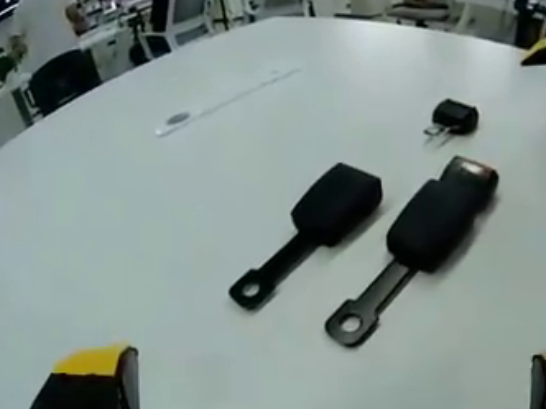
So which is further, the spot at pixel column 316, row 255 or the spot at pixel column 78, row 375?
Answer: the spot at pixel column 316, row 255
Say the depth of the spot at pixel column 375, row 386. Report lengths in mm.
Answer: 185 mm
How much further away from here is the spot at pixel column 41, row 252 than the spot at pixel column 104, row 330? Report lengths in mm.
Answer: 90 mm
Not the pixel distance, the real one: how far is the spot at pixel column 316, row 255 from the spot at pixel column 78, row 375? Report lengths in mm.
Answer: 215 mm
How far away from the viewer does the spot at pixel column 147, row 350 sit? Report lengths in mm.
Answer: 232 mm
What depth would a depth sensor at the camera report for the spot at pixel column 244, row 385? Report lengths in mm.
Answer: 202 mm
